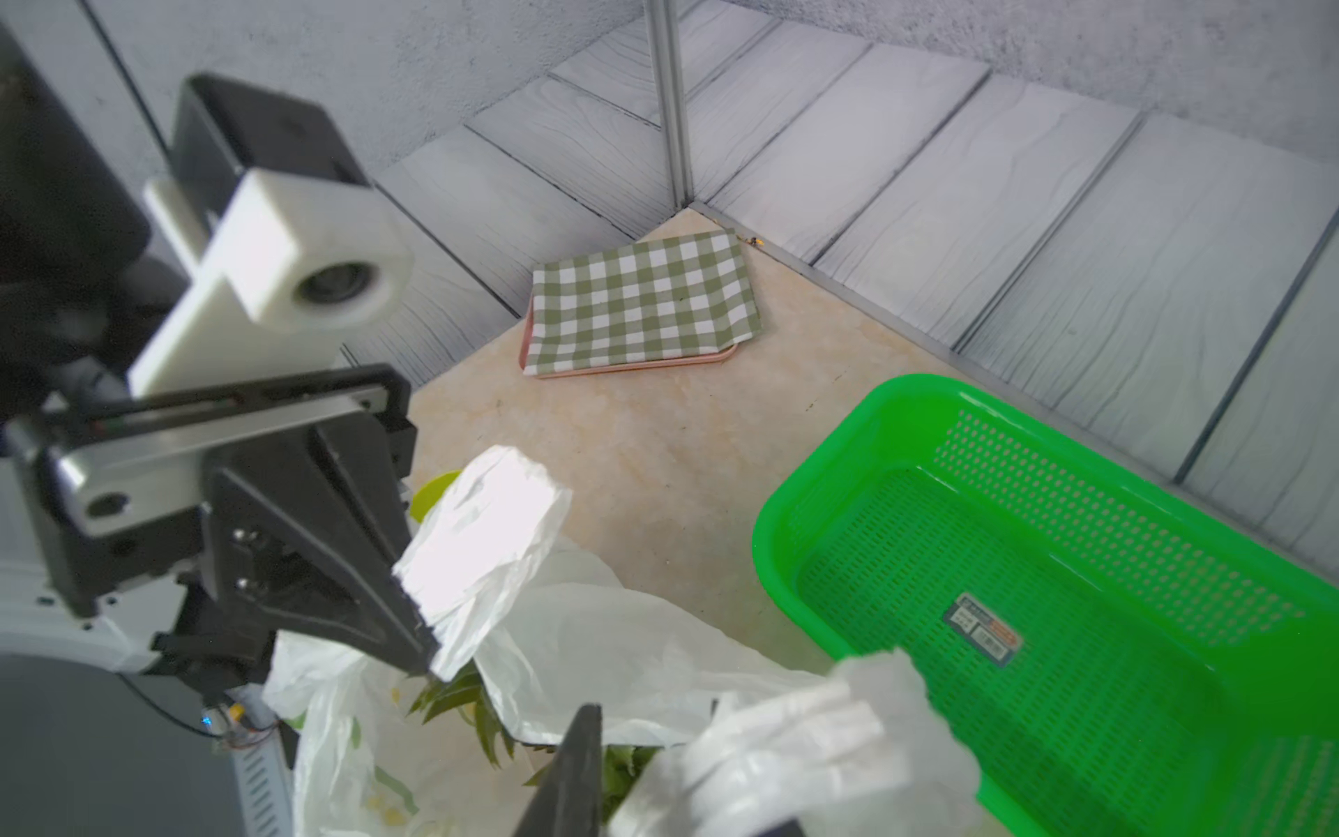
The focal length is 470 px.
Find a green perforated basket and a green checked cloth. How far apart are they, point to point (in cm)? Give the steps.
Green perforated basket: at (1155, 719), depth ≈ 35.0 cm
Green checked cloth: at (648, 300), depth ≈ 66.6 cm
Gap in the image plane ≈ 54.4 cm
Depth gap = 66.6 - 35.0 = 31.6 cm
Straight-line distance = √(gap in the image plane² + depth gap²) = √(54.4² + 31.6²) = 62.9 cm
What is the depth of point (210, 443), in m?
0.130
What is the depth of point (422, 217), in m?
0.596
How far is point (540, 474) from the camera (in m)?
0.131
